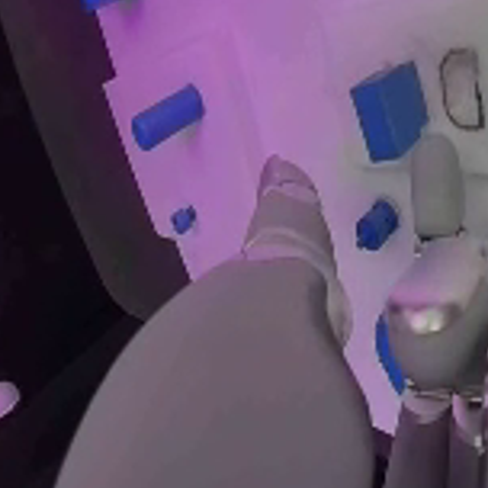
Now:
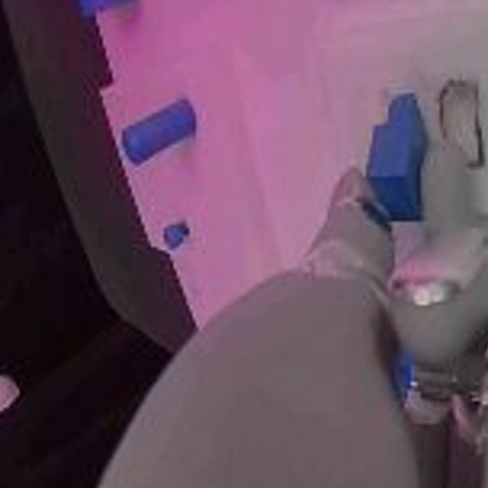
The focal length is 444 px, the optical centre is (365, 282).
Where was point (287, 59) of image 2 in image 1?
[291, 39]
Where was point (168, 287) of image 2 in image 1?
[174, 274]
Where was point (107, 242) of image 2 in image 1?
[111, 236]
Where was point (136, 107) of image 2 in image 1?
[140, 97]
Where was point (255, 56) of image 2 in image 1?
[259, 38]
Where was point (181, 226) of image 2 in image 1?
[189, 211]
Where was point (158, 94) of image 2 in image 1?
[163, 83]
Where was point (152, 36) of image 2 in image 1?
[155, 27]
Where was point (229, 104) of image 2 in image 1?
[235, 86]
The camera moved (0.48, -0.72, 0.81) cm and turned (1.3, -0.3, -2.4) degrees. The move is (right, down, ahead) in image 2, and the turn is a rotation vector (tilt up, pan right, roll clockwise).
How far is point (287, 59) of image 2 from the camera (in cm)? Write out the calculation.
Match in image 1: (291, 39)
Lens distortion: too large to triangulate
Depth ≈ 17.1 cm
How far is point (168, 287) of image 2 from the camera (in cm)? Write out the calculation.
Match in image 1: (174, 274)
Lens distortion: too large to triangulate
Depth ≈ 36.1 cm
